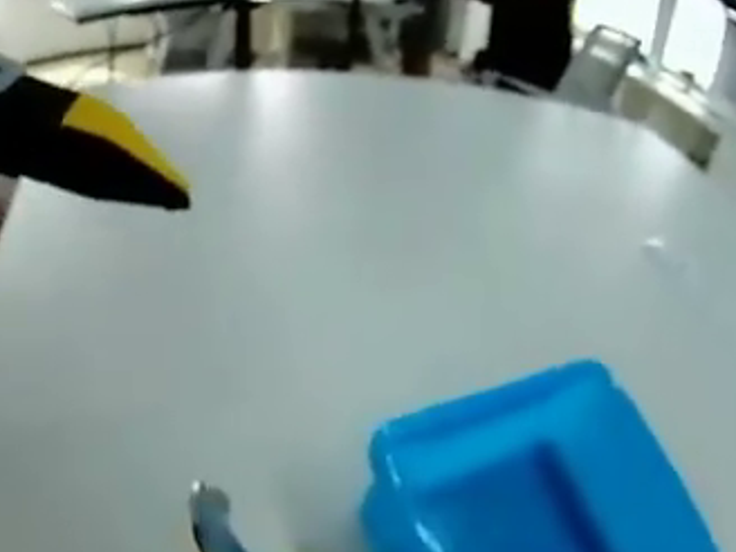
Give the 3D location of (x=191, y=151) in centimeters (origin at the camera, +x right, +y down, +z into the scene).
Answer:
(-15.3, -11.5, 39.8)

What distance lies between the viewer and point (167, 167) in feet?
0.456

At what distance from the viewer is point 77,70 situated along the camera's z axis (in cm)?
294.0

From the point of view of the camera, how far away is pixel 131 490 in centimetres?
16.1

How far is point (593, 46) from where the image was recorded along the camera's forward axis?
133.3 cm

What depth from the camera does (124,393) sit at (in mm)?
196

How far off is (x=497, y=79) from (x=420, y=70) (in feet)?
2.589

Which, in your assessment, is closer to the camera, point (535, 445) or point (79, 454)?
point (79, 454)

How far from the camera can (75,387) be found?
190mm

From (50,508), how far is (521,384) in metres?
0.197

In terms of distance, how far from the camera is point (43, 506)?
0.466 feet

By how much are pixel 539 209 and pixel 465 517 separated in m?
0.324

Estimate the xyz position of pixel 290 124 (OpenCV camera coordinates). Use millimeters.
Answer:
(-75, -160, 481)

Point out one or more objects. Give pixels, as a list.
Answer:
- tweezers (214, 537)

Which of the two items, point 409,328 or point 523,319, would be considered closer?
point 409,328

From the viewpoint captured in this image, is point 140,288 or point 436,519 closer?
point 436,519

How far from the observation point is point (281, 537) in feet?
0.533

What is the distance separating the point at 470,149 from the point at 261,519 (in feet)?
1.481
